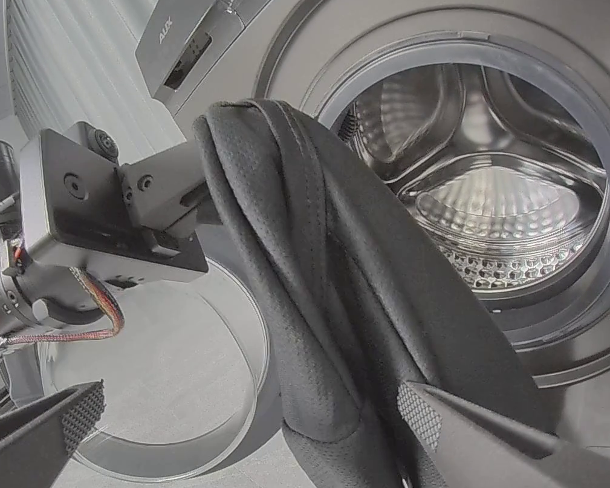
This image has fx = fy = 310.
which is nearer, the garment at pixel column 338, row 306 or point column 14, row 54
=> The garment at pixel column 338, row 306.
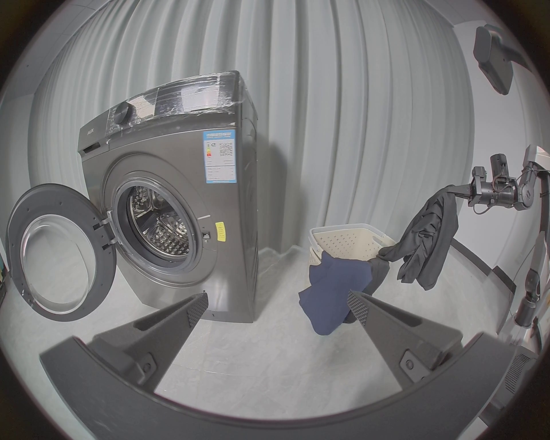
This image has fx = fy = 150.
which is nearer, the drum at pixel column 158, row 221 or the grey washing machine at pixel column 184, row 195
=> The grey washing machine.
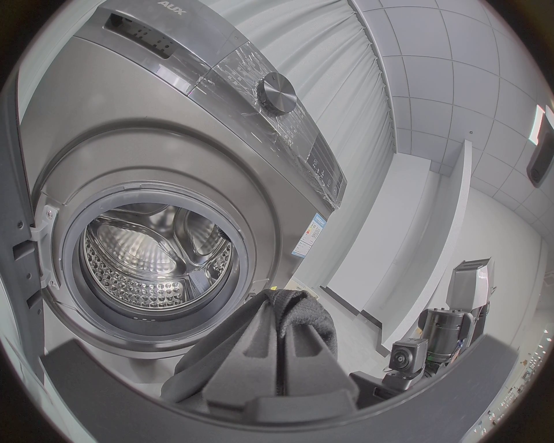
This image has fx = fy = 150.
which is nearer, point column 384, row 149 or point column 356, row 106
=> Point column 356, row 106.
